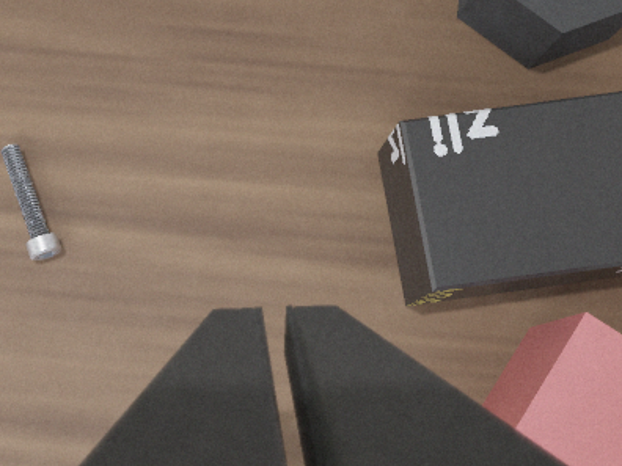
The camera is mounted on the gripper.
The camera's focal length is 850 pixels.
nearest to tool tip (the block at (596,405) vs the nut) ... The block.
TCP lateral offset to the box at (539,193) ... 68 millimetres right.
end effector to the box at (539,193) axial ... 81 millimetres.
